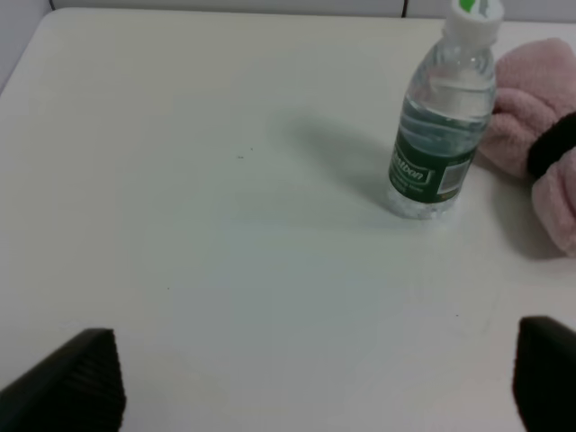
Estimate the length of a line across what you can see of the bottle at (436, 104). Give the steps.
Physical span ~ 6.2 cm
Opposite edges: (404, 98), (490, 116)
Span in the image = sqrt((490 - 404)**2 + (116 - 98)**2) = 88 px
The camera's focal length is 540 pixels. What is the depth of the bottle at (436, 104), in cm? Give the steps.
Depth = focal length * physical span / span in the image = 540 * 6.2 / 88 = 38.0 cm
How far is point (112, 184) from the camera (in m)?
0.475
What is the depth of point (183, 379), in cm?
37.1
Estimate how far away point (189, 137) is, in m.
0.518
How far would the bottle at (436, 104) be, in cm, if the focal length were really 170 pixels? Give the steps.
Depth = focal length * physical span / span in the image = 170 * 6.2 / 88 = 12.0 cm
